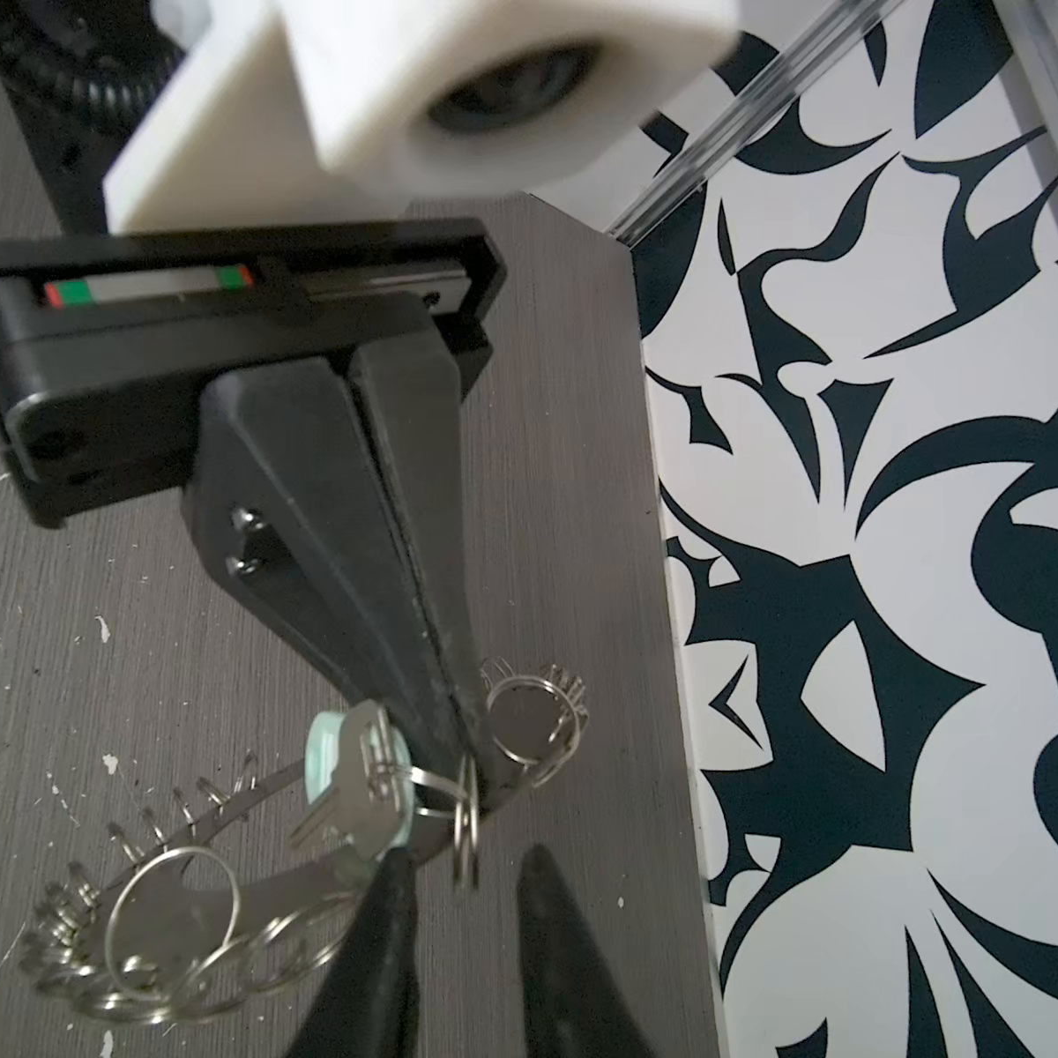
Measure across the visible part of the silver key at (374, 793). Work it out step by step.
True size ≈ 1.3 cm
Edges: (333, 774), (405, 808)
Size in the image = √((405 − 333)² + (808 − 774)²) = 80 px
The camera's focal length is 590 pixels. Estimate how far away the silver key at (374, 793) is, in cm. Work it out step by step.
Distance = focal length × true size / size in the image = 590 × 1.3 / 80 = 9.6 cm
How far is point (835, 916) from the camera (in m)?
0.51
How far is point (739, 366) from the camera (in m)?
0.67
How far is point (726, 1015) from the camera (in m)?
0.57
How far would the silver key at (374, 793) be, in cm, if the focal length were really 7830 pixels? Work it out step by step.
Distance = focal length × true size / size in the image = 7830 × 1.3 / 80 = 127.2 cm
